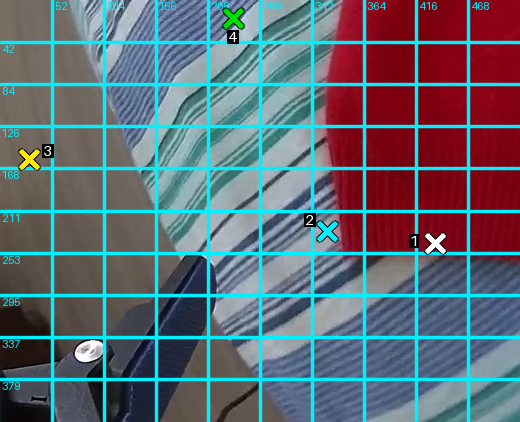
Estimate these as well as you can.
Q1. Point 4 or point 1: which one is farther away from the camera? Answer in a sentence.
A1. The farther one is point 4.

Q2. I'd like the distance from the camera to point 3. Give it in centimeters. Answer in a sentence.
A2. I'd say 86.3 centimetres.

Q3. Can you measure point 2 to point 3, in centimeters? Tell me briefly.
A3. About 86.7 centimetres.

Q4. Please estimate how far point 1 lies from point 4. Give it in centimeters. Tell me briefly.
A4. Around 14.5 centimetres, point to point.

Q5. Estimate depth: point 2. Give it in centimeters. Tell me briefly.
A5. Around 19.5 centimetres.

